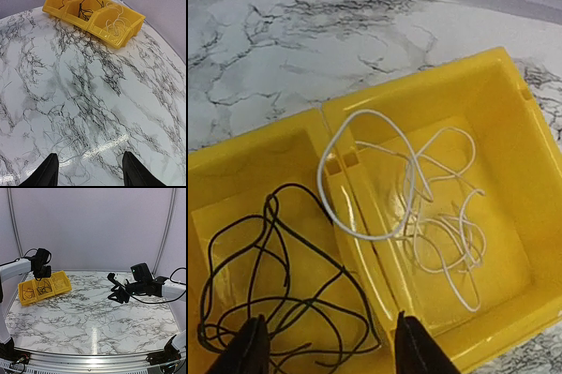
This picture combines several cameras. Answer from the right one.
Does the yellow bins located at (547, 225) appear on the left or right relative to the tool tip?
For the yellow bins located at (547, 225), it's right.
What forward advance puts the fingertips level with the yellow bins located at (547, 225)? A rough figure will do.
4 inches.
